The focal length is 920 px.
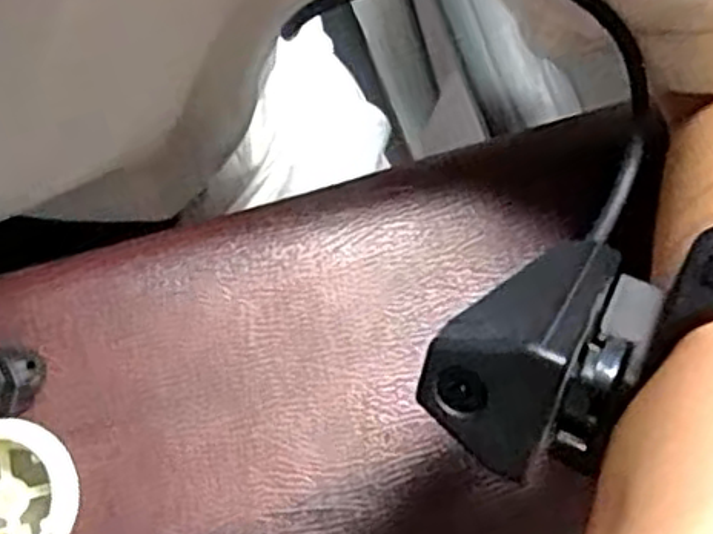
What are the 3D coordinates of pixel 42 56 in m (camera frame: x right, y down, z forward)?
(-0.090, -0.061, 0.258)

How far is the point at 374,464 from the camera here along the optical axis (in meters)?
0.313

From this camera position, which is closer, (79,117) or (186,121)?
(79,117)

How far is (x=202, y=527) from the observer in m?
0.302

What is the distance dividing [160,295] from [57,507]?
7.8cm

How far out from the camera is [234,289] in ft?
1.054

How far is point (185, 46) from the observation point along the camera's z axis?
0.281 meters

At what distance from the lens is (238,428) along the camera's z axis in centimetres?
31.1

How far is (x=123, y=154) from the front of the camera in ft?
1.100

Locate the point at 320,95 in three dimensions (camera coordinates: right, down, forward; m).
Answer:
(-0.022, -0.104, 0.554)

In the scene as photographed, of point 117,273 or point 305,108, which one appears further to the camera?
point 305,108

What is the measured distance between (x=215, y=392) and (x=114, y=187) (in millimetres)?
106

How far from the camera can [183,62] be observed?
11.43 inches

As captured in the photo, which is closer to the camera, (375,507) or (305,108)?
(375,507)

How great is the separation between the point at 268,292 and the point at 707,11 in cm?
16.3

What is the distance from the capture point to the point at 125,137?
32.2cm

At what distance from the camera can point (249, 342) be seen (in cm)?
31.8

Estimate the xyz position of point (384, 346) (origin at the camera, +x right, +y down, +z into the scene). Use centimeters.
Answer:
(1.0, 2.7, 32.1)

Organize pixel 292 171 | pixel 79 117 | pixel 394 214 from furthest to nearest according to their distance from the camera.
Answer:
pixel 292 171 → pixel 394 214 → pixel 79 117

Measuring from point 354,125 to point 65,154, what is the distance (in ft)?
0.867

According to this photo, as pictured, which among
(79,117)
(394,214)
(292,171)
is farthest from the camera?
(292,171)

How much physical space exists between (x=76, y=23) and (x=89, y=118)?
5.2cm
